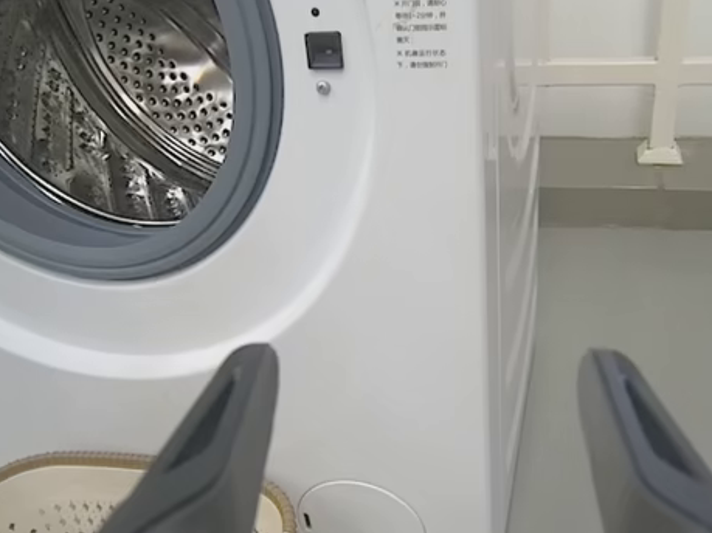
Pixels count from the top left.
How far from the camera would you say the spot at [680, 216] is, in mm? 1120 mm
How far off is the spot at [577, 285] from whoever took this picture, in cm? 103.8 cm
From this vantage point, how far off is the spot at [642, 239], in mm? 1129 mm
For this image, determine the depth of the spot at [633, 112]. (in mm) 1205 mm
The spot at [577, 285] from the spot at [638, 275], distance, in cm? 8.8 cm
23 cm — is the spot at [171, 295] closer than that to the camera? no
